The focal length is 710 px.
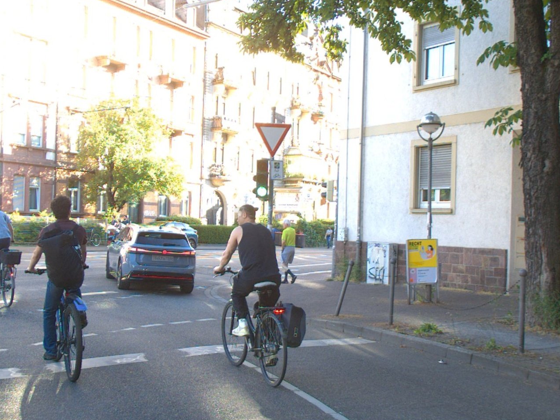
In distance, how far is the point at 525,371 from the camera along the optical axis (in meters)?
8.22

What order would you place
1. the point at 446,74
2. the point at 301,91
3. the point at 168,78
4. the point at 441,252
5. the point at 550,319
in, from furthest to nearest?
the point at 301,91 → the point at 168,78 → the point at 446,74 → the point at 441,252 → the point at 550,319

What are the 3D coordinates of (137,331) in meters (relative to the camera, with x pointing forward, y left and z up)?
(10.28, 2.07, -1.68)

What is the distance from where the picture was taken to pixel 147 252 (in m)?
16.5

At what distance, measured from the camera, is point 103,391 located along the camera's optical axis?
6.69 meters

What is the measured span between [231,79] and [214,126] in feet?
15.2

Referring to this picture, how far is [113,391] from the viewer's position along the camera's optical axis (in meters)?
6.69

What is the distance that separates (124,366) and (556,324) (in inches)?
249

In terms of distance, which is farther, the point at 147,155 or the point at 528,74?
the point at 147,155

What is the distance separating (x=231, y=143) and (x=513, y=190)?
4506cm

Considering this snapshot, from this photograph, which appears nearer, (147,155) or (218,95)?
(147,155)

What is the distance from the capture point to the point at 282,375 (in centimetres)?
742

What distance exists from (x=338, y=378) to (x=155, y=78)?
155 ft

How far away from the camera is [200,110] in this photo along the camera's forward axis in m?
57.0

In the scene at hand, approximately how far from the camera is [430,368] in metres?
8.38

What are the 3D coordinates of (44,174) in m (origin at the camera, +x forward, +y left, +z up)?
(43.68, 14.45, 2.11)

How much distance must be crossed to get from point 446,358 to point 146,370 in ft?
12.5

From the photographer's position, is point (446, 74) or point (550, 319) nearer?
point (550, 319)

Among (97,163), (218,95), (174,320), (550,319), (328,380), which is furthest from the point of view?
(218,95)

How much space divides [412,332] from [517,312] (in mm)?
1737

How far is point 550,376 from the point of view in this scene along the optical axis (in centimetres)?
783

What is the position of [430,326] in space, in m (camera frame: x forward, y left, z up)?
(10.91, -2.32, -1.70)

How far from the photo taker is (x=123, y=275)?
1673 cm
